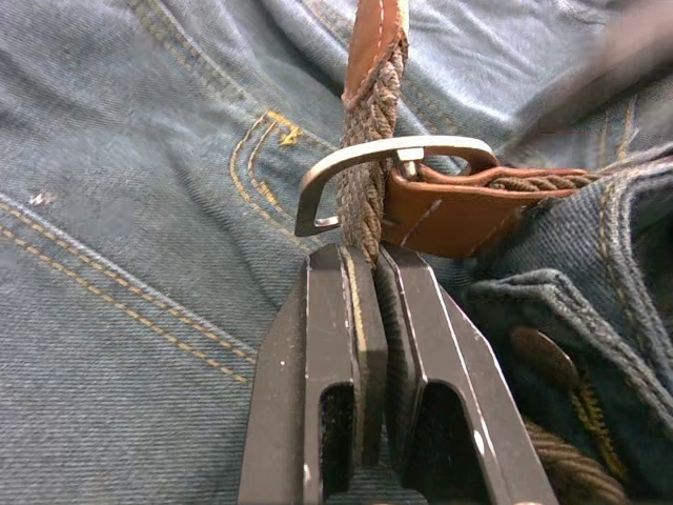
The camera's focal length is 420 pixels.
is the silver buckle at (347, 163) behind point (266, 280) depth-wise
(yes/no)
No
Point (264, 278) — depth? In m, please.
Somewhere near 0.128 m.
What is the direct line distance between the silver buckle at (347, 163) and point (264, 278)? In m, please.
Straight line: 0.055 m.
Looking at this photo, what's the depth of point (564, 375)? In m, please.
0.085 m.
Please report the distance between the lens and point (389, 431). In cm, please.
Its depth is about 6.7 cm.
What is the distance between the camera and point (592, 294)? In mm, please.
Approximately 81 mm.
